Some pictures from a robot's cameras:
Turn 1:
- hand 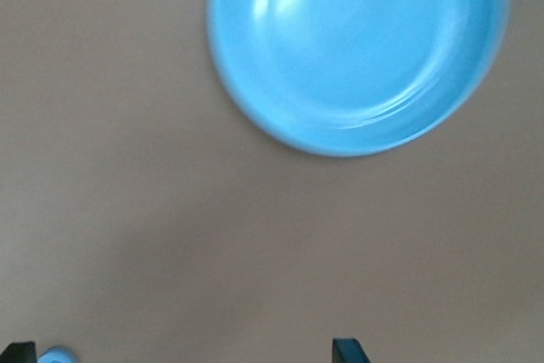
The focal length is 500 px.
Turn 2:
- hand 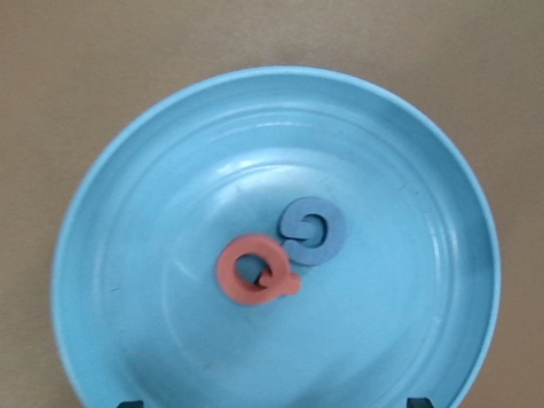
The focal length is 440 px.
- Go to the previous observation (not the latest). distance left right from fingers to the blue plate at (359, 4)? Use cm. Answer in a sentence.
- To line the gripper up with the blue plate at (359, 4), it needs to move 11.4 cm right.
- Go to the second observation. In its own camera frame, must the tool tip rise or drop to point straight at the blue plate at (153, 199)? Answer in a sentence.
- Per the wrist feed, pointing the jaws at the blue plate at (153, 199) needs a move up.
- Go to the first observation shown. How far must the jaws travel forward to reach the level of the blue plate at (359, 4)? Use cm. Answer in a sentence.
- Along the gripper's pointing direction, the blue plate at (359, 4) lies ahead of the fingertips by 20.8 cm.
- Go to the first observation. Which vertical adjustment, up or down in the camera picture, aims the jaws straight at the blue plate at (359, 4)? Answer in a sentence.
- To point straight at the blue plate at (359, 4), the robot's hand shifts in its camera picture up.
